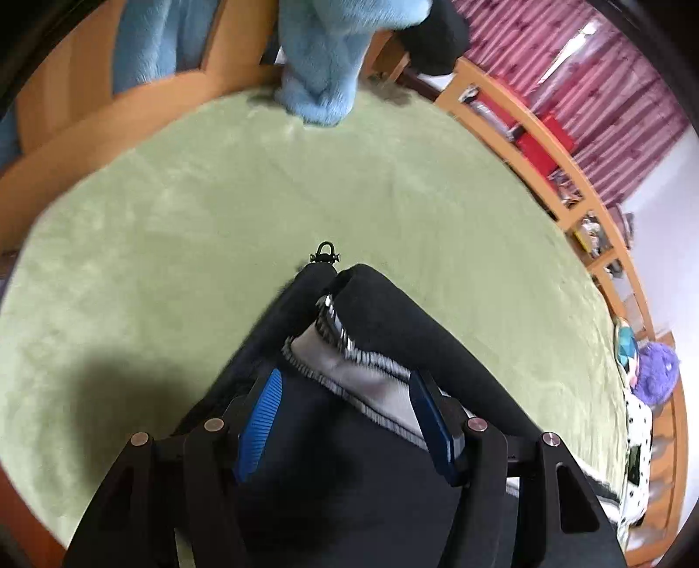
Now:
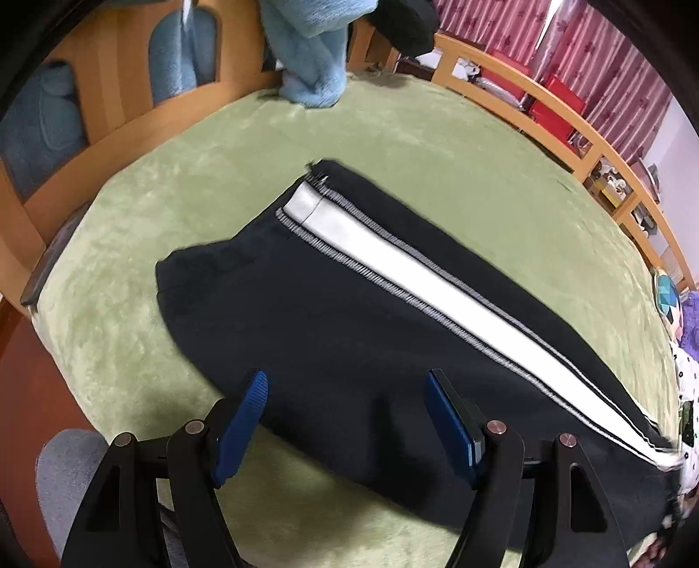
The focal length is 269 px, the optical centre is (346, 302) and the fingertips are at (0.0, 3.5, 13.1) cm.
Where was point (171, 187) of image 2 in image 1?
[122, 253]
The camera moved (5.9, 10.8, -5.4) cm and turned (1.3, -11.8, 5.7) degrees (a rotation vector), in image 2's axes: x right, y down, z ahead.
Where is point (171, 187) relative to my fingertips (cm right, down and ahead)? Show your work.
In image 1: (122, 253)
Lens distortion: too large to triangulate
Estimated depth ~ 22.9 cm
Right of the camera ~ -19.1 cm
Down from the camera ~ -12.7 cm
Offset = (right, down, depth) - fingertips = (-19.1, -12.7, 22.9) - (0.0, 3.5, 13.1) = (-19.1, -16.2, 9.8) cm
If I closed now, would that point be between the fingertips? no
